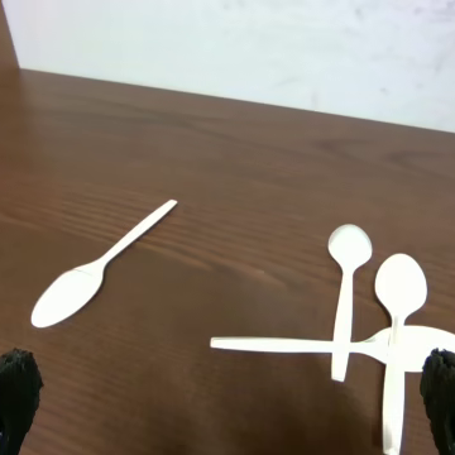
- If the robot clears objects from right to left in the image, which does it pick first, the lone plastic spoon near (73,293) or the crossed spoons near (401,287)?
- The crossed spoons
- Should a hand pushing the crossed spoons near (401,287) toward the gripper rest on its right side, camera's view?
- Yes
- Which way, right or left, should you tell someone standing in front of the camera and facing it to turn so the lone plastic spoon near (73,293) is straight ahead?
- Right
